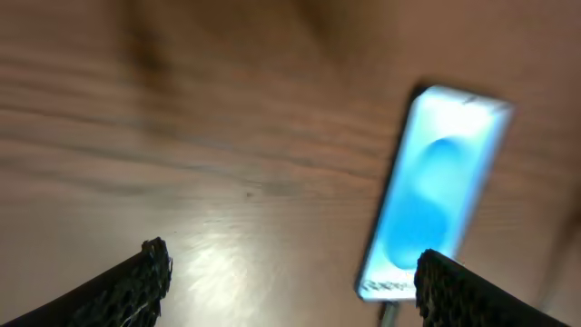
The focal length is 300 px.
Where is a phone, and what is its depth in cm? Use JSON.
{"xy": [457, 121], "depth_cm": 19.5}
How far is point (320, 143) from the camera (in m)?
0.181
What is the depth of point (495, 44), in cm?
19.8
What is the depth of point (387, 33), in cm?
17.3
